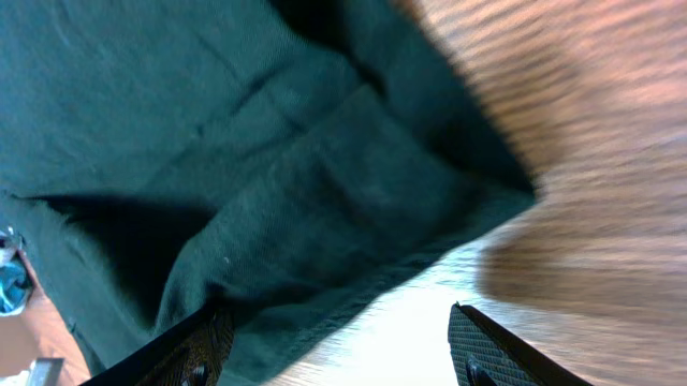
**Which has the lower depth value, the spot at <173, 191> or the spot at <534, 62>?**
spot at <534, 62>

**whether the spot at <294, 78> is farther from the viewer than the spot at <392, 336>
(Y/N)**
N

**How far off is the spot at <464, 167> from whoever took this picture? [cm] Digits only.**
8.8

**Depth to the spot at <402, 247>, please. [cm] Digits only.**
10.1

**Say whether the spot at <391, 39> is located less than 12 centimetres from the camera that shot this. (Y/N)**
Y

